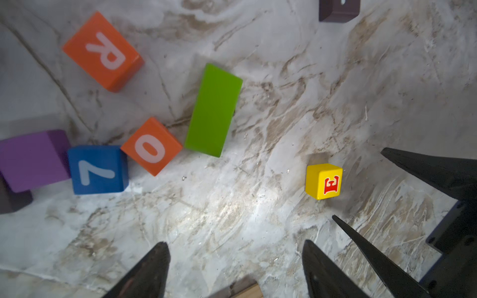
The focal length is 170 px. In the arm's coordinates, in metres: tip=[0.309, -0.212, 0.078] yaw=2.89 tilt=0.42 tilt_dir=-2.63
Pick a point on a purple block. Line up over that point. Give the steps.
Purple block: pixel (40, 152)
Going straight down, the gripper lands at: (214, 198)
Offset right in the picture ≈ -0.108 m
Offset up in the picture ≈ 0.049 m
Picture right, in the arm's axes = (cos(yaw), sin(yaw)) = (cos(2.89), sin(2.89)) = (-0.969, 0.249)
Picture up, in the arm's axes = (-sin(yaw), cos(yaw)) = (-0.249, -0.969)
Move = offset right × picture right + offset up × picture up = -0.108 × (-0.969, 0.249) + 0.049 × (-0.249, -0.969) = (0.092, -0.074) m
New position = tip + move = (0.309, -0.212) + (0.092, -0.074) = (0.401, -0.286) m
Length of the move = √(0.092² + (-0.074)²) = 0.118 m
Already lined up (within 0.02 m)? 0.118 ≥ 0.02, so no
